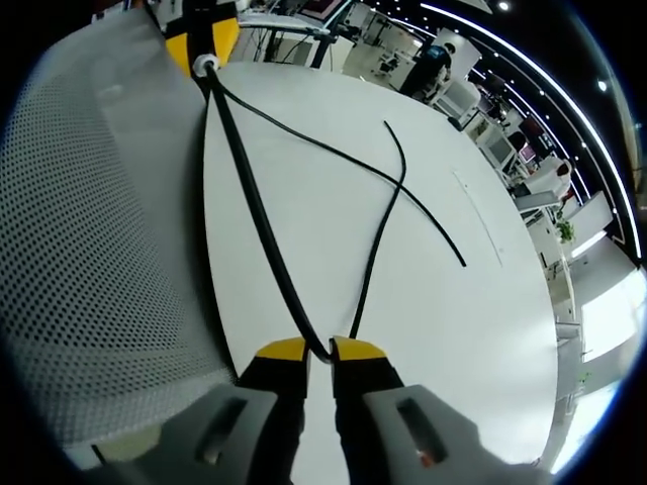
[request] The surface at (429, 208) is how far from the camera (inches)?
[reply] Approx. 13.5 in.
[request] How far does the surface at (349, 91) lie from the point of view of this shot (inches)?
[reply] Approx. 18.7 in.
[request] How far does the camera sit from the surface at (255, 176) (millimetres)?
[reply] Approx. 240 mm.
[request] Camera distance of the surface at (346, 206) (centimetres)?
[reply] Approx. 27.0 cm.
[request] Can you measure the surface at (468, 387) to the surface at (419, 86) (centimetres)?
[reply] Approx. 385.8 cm.
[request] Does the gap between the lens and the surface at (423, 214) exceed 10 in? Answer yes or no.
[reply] Yes.
